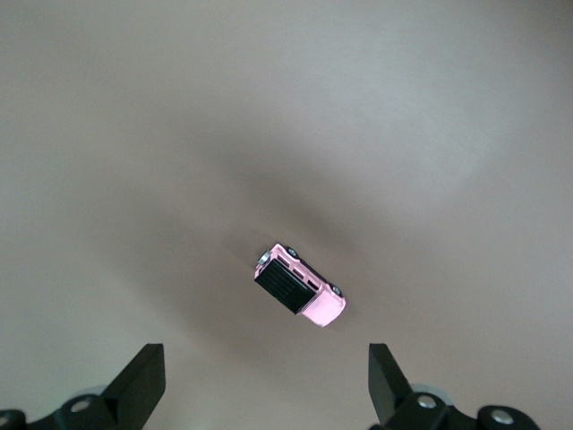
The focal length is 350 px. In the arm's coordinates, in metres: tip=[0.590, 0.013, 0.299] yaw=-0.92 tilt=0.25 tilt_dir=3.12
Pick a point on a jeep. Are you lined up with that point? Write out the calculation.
Jeep: pixel (300, 285)
Where the gripper would land: (317, 202)
Offset right in the image ≈ -0.016 m
Offset up in the image ≈ -0.093 m
Image right, in the arm's axes = (cos(yaw), sin(yaw)) = (cos(-0.92), sin(-0.92)) = (0.606, -0.796)
Image up, in the arm's axes = (-sin(yaw), cos(yaw)) = (0.796, 0.606)
Move = offset right × image right + offset up × image up = -0.016 × (0.606, -0.796) + (-0.093) × (0.796, 0.606) = (-0.084, -0.044) m
Target = tip + move = (0.590, 0.013) + (-0.084, -0.044) = (0.506, -0.031) m
Length of the move = √((-0.084)² + (-0.044)²) = 0.095 m
Lined up (within 0.02 m)? 0.095 ≥ 0.02, so no
